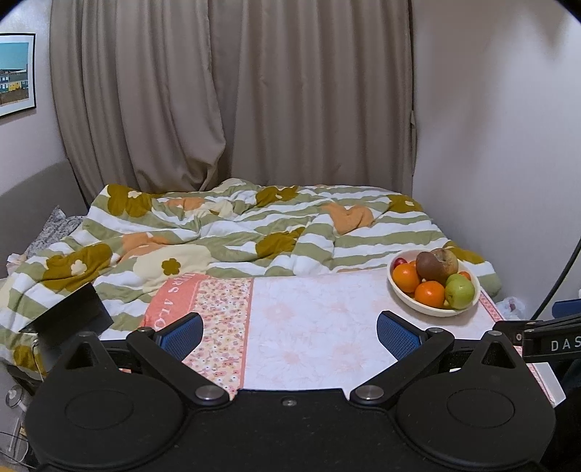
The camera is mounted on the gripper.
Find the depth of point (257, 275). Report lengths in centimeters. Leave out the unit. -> 83.7
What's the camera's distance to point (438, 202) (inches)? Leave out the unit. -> 49.1
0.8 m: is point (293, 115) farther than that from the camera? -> Yes.
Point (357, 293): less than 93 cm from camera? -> Yes.
